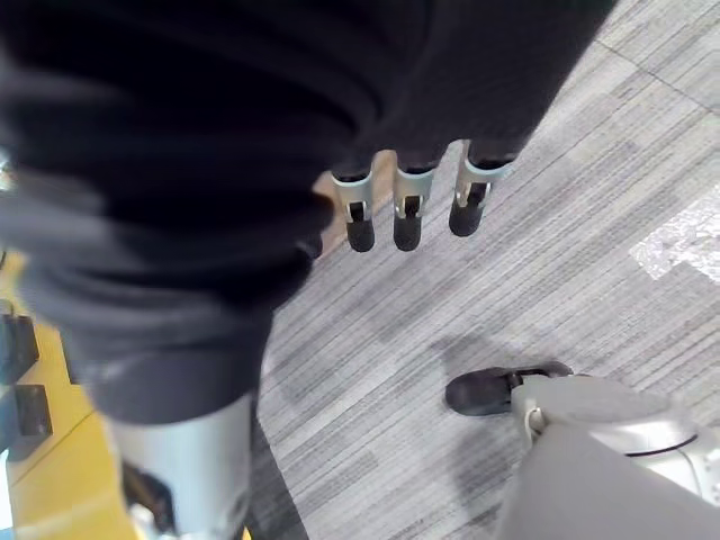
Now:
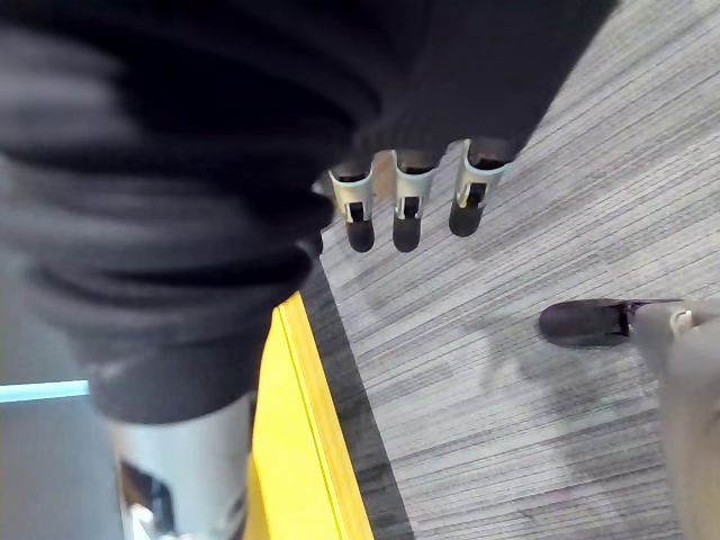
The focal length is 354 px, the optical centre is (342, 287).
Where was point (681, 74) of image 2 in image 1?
[515, 171]
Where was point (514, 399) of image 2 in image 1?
[439, 480]
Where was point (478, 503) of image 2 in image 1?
out of view
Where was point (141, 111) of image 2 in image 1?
on the gripper
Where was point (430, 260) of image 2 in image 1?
[342, 345]
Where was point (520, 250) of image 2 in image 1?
[417, 329]
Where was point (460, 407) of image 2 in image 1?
[390, 499]
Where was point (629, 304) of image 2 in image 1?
[514, 373]
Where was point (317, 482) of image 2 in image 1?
out of view
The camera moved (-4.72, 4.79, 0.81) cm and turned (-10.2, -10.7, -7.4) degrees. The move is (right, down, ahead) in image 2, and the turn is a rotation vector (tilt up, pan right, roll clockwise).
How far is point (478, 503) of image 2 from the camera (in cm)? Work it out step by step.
Match in image 1: out of view, so can't triangulate
Depth: about 56.8 cm
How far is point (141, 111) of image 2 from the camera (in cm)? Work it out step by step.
Match in image 1: it moves with the camera, so can't triangulate
Depth: about 4.2 cm
